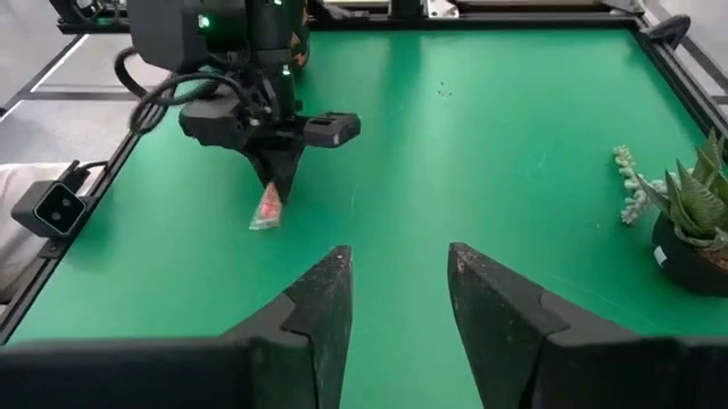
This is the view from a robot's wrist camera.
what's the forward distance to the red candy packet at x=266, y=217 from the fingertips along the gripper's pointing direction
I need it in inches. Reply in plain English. To be level with the red candy packet at x=266, y=217, the gripper must still advance 10.4 in.
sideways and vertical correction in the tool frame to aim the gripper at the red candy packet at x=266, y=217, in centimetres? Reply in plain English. In the gripper's own frame, pointing the fingers straight at the red candy packet at x=266, y=217 calls for a shift of 11.0 cm left and 9.5 cm down.
